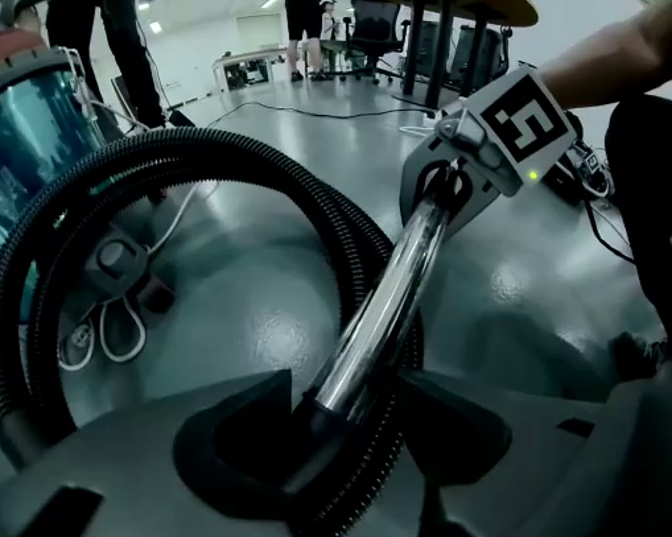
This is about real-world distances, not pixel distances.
A straight line from the spot at pixel [424, 195] to the spot at pixel [341, 232] would be 12.6cm long.
The direct distance between the spot at pixel [169, 351] and the spot at pixel [337, 207] works out to 25.3cm.
The spot at pixel [337, 207] and the spot at pixel [272, 103] differ in depth, and the closer of them is the spot at pixel [337, 207].
Between the spot at pixel [341, 232] and the spot at pixel [169, 351], the one lying at greater depth is the spot at pixel [169, 351].
The distance between the camera and the spot at pixel [259, 358] comes out to 19.4cm.
The spot at pixel [468, 195] sits 19.1cm from the camera.
The camera sees the spot at pixel [424, 195] at a depth of 21.3cm.
